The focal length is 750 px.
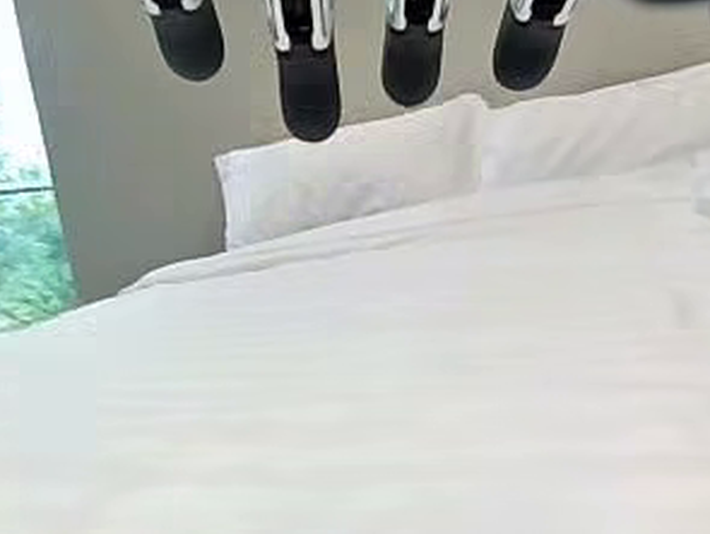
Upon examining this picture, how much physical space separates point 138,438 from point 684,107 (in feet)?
3.680

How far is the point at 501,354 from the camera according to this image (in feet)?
1.734

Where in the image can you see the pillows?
(352, 167)

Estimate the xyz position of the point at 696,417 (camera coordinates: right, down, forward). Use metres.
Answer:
(0.174, 0.076, 0.394)

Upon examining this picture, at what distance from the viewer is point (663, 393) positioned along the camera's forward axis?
1.401 ft

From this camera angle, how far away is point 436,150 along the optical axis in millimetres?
1454

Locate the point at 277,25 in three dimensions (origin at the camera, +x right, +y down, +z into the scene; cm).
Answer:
(-1.7, -5.2, 15.9)

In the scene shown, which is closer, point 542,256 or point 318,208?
point 542,256

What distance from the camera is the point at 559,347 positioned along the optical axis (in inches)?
20.57

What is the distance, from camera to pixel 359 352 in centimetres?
57.9

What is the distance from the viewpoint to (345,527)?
341mm

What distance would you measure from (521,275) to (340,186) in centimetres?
82.2

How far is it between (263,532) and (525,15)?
267 mm

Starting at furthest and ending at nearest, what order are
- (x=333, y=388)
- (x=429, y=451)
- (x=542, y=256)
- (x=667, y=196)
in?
1. (x=667, y=196)
2. (x=542, y=256)
3. (x=333, y=388)
4. (x=429, y=451)

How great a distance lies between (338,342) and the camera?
23.91 inches

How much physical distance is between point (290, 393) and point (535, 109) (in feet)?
3.369

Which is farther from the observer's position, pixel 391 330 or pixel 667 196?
pixel 667 196

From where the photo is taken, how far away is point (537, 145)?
137.1 centimetres
